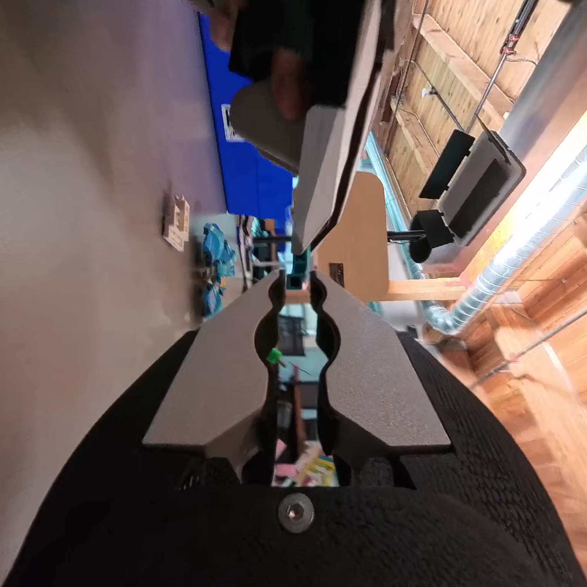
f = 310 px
Weighing the point at (468, 44) against the point at (470, 139) for camera distance, the nearer is the point at (470, 139).
A straight line from the point at (267, 86) to the point at (470, 139) would be 98.0 centimeters long.
The depth gap between the point at (391, 360) and the farther point at (283, 322) is 290.7 centimeters.
In this image, the depth of the point at (243, 33) is roughly 12.4 centimeters.
The Euclidean distance from the point at (468, 44) to the point at (283, 322) measures 457.7 centimeters.
Comparing how far the point at (34, 301) and the point at (267, 86) are from the camera, the farther is the point at (267, 86).
The point at (34, 301) and the point at (243, 33) are 12.5 centimeters apart.
